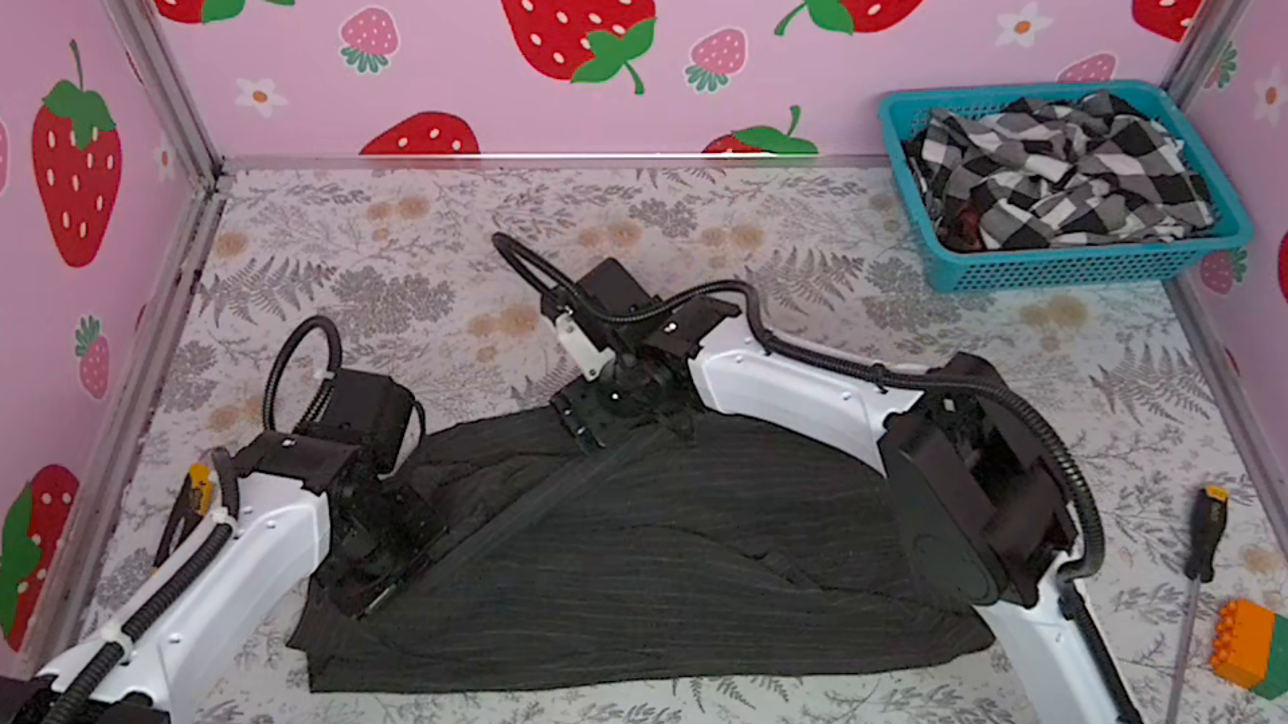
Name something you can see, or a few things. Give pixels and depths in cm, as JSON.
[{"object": "teal plastic basket", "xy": [901, 112], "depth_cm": 115.8}, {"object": "black white checkered shirt", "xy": [999, 177], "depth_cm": 107.9}]
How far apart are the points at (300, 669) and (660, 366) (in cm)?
42.7
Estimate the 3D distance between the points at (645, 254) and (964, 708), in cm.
56.1
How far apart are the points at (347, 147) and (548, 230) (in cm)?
29.4
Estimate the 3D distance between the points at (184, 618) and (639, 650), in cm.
45.2
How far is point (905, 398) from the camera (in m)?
0.593
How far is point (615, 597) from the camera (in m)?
0.880
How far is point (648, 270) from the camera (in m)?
1.132
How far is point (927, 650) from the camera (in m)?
0.821
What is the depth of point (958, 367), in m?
0.604
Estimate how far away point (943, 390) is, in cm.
60.0
